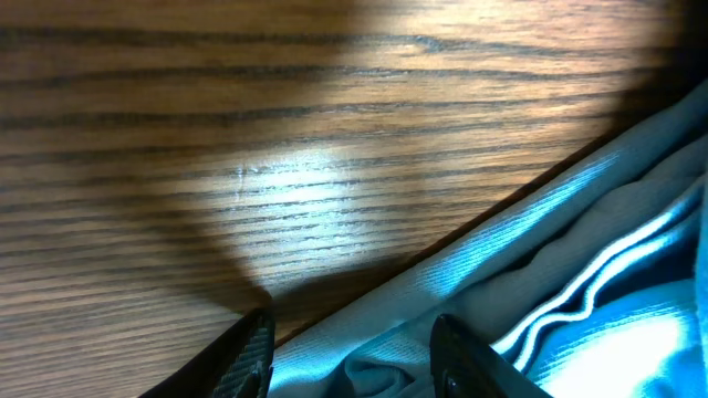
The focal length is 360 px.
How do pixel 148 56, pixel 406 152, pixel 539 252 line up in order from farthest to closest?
pixel 539 252, pixel 406 152, pixel 148 56

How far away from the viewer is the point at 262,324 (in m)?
0.085

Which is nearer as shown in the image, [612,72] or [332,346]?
[612,72]

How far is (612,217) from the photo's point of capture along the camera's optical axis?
0.275ft

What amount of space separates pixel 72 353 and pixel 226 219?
6.2 centimetres

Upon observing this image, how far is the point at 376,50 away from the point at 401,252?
0.052 m

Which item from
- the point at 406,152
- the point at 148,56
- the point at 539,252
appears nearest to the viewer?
the point at 148,56

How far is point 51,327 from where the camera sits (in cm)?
8.4

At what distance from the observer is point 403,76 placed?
0.197 feet

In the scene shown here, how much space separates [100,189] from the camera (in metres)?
0.062

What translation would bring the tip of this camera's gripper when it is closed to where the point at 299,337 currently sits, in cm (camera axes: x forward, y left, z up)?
(0.6, 1.5, -0.5)

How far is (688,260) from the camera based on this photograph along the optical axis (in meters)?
0.088

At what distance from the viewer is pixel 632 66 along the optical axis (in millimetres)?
68

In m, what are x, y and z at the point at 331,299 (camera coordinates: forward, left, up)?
(0.099, 0.007, -0.027)

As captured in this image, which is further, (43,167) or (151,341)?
(151,341)

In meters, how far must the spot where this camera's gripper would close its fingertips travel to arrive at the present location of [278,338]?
0.025

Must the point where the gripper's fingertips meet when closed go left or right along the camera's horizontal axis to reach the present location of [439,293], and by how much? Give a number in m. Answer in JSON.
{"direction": "right", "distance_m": 0.023}

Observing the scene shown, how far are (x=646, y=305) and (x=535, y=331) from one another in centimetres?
2.9

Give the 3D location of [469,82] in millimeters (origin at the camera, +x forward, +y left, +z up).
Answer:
(63, -20, 21)

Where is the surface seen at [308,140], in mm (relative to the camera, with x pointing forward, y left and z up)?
(64, 8, 11)

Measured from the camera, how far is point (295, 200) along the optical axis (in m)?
0.073

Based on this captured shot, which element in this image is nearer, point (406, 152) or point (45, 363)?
point (406, 152)

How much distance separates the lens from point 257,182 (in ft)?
0.224

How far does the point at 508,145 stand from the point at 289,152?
0.148 ft

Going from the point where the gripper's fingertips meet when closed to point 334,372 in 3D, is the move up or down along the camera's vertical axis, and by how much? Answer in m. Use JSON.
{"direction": "down", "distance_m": 0.017}

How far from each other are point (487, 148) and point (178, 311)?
0.272 feet

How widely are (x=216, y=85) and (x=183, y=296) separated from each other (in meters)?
0.055
